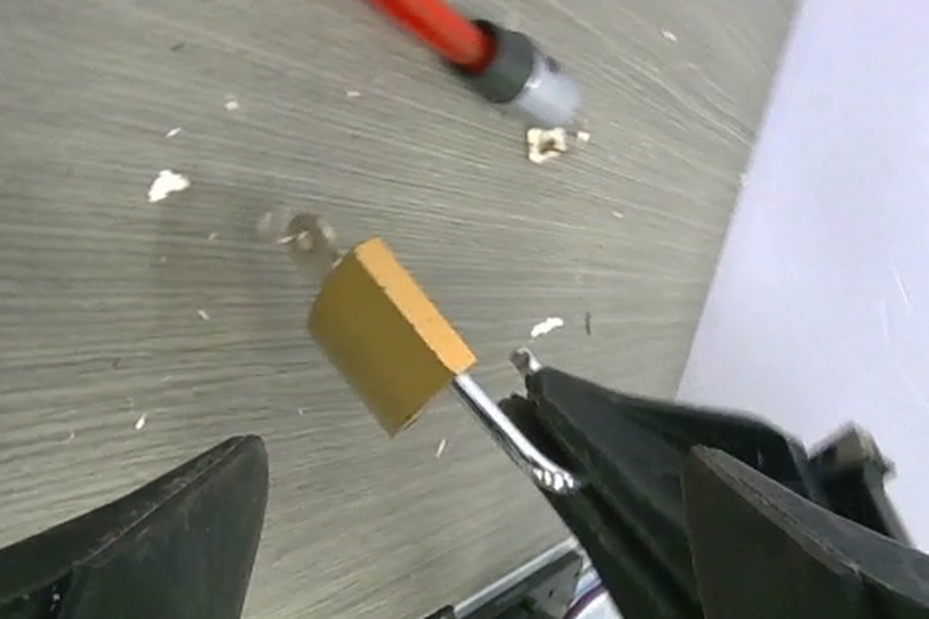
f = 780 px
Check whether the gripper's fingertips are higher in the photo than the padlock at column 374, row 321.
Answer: no
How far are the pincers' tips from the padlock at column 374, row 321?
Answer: 5.5cm
